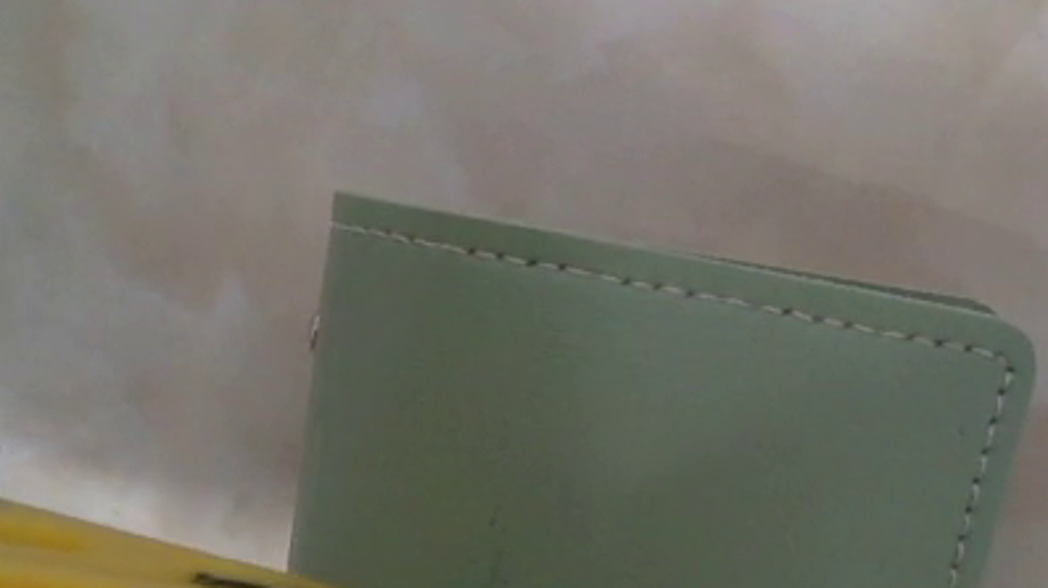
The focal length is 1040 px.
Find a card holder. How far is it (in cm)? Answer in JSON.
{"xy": [640, 489], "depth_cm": 9.9}
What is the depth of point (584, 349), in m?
0.099
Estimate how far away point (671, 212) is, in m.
0.120
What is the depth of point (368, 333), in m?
0.103
